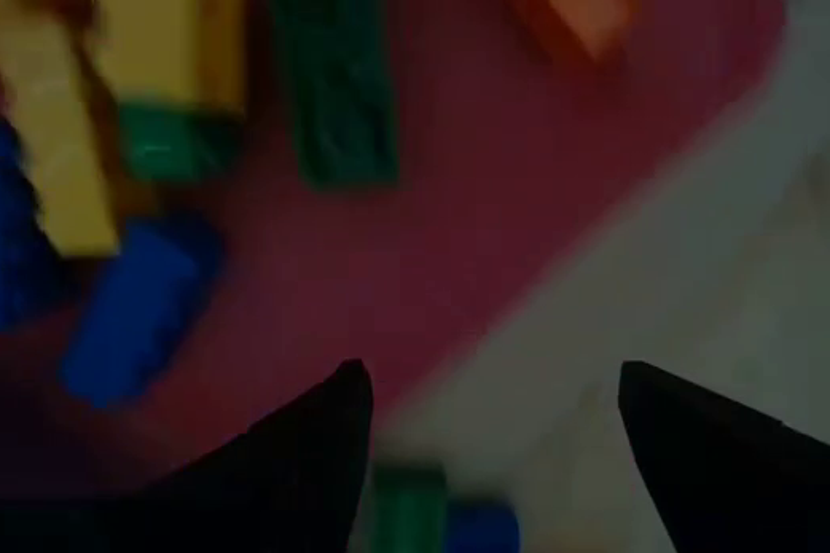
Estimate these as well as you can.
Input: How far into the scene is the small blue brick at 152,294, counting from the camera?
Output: Roughly 0.164 m.
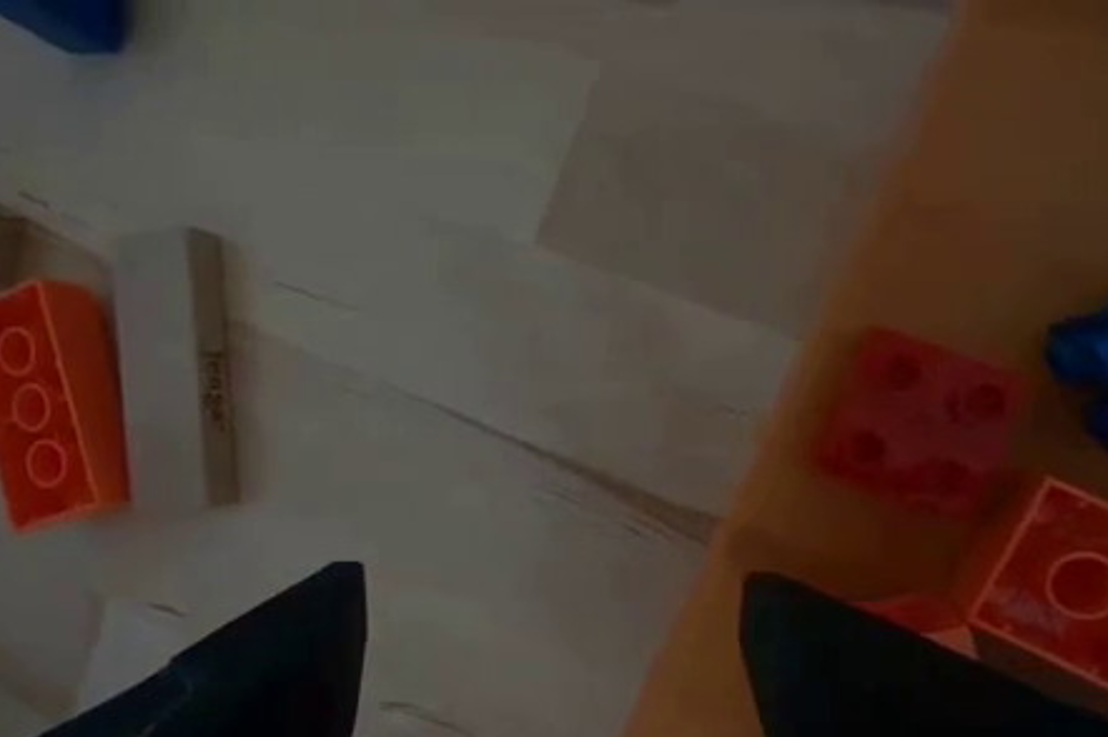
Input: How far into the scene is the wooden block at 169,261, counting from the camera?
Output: Roughly 0.217 m.
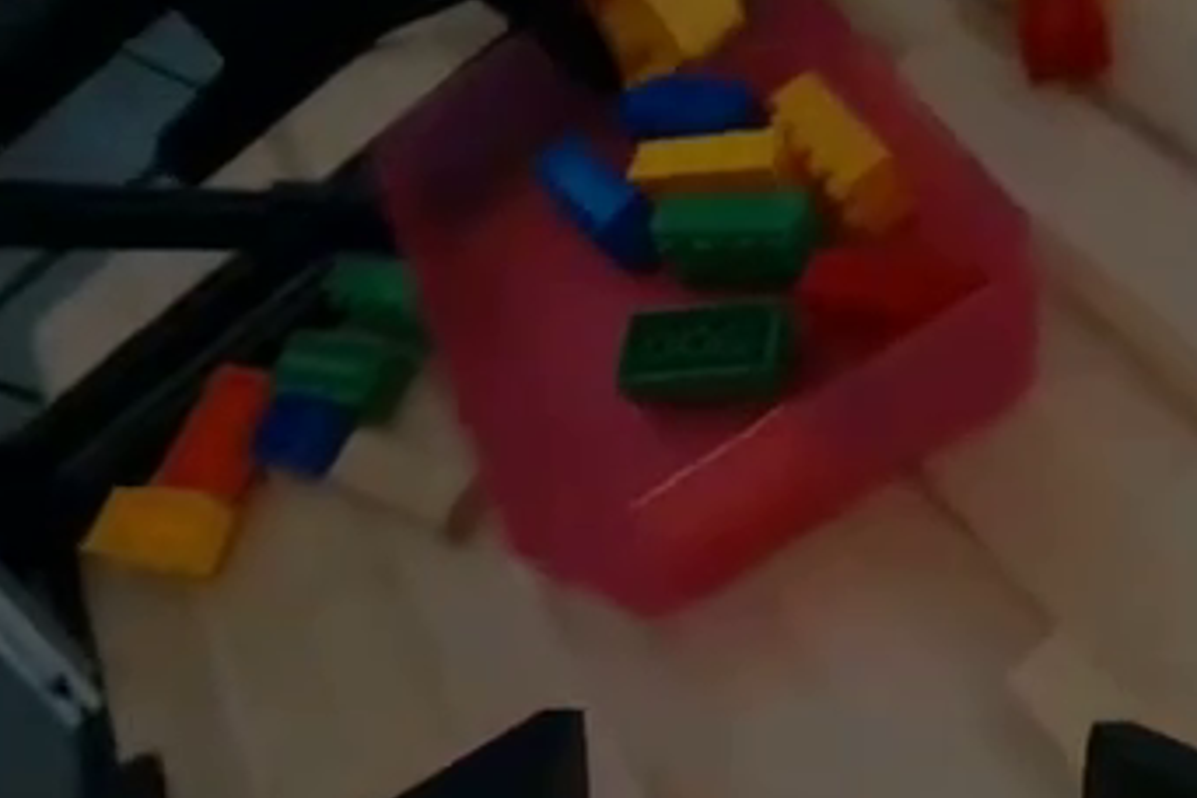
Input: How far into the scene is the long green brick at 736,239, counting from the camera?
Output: Roughly 0.420 m.
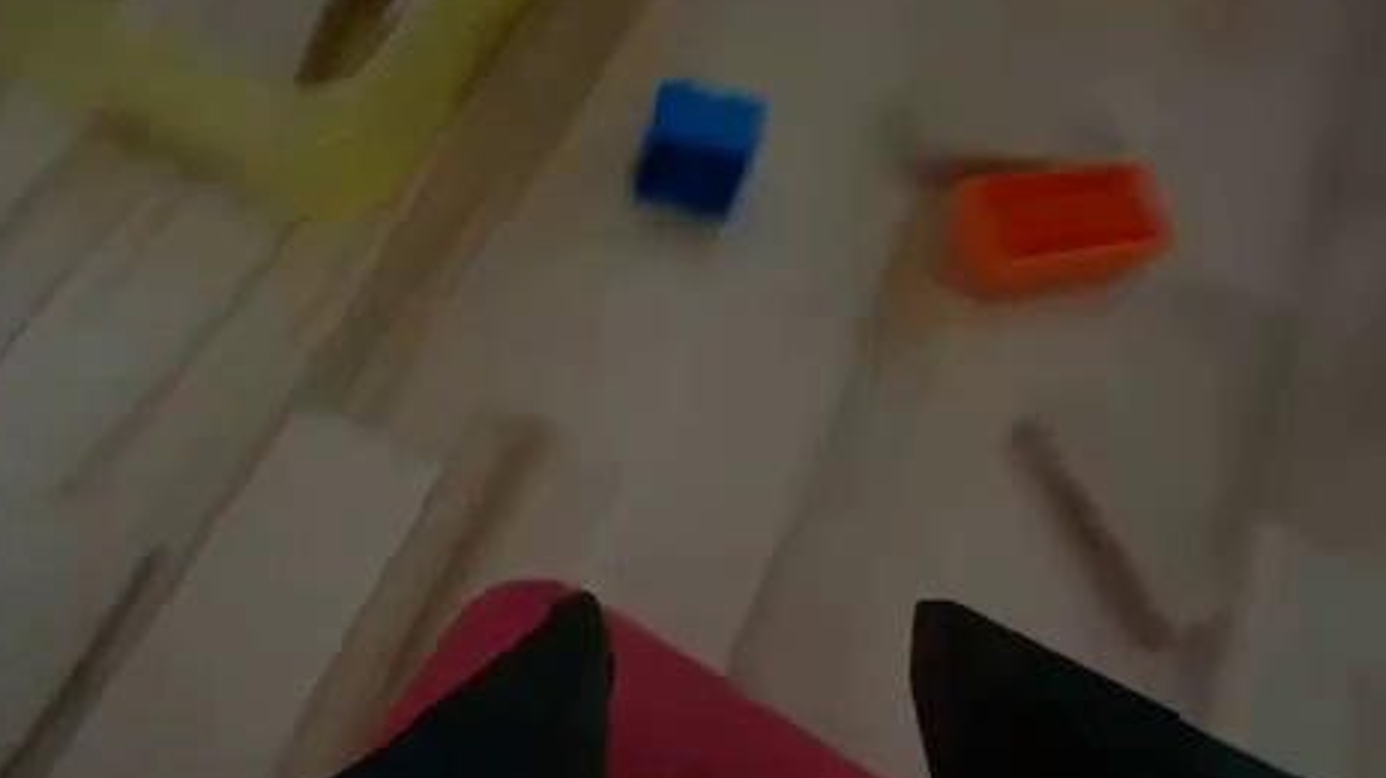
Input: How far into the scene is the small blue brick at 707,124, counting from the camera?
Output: Roughly 0.275 m.
